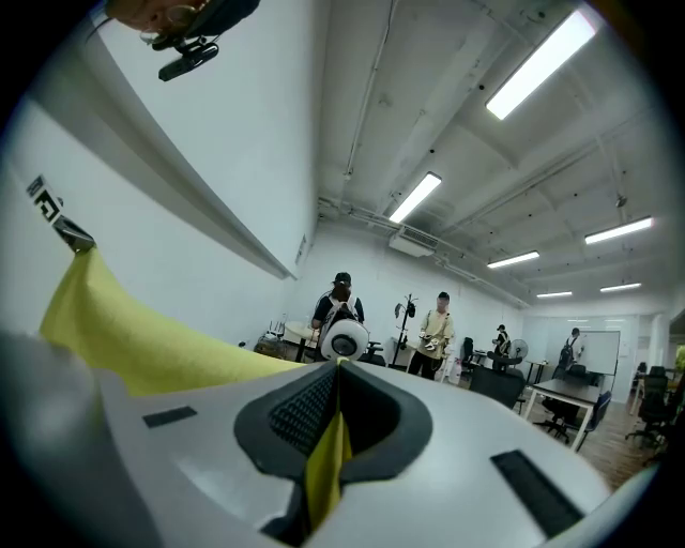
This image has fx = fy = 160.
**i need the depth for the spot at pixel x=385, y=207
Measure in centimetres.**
275.4 centimetres

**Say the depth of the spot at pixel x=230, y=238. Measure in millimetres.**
1019 millimetres

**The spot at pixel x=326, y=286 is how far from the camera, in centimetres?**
345.4 centimetres

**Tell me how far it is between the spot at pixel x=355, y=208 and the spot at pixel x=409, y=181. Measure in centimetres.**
104.8 centimetres

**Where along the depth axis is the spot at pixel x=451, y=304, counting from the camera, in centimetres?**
374.5 centimetres

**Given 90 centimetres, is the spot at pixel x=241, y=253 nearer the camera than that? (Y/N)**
N

